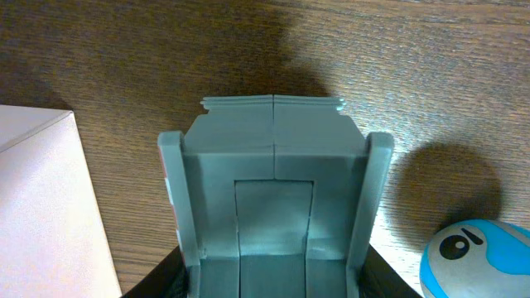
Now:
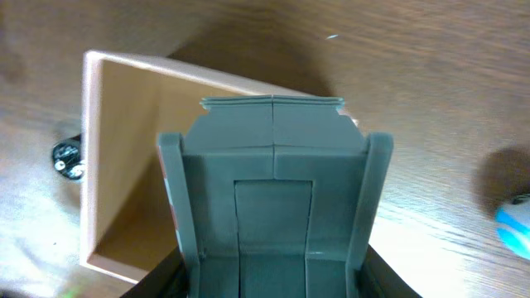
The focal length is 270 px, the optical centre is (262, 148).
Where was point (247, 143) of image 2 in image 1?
moved
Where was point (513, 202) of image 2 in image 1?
[444, 248]
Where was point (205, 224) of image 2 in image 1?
on the gripper
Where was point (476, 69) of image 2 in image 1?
out of view
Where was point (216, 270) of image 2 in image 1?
moved
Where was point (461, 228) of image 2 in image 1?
hidden
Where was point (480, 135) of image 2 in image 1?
[377, 126]
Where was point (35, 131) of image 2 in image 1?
out of view
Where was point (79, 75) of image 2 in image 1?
out of view
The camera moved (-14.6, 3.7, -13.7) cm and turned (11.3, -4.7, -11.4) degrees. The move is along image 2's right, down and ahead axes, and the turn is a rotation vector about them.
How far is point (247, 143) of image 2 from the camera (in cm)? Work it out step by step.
Same point in image 1: it moved, so can't triangulate
Depth by eye ≈ 6.9 cm
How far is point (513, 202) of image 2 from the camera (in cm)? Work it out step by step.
Same point in image 1: (444, 248)
Lens distortion: small
Without the rotation = (444, 248) rotated by (-11.3, 4.7, 11.4) degrees = (469, 368)
Disparity in y = 368 - 202 = 166 px
Pixels from centre = 368 - 148 = 220 px
Depth = (focal length × move down - pixels from centre × move ahead) / disparity = (270 × 3.7 - 220 × (-13.7)) / 166 = (999 - (-3014)) / 166 = 4013 / 166 = 24.2 cm
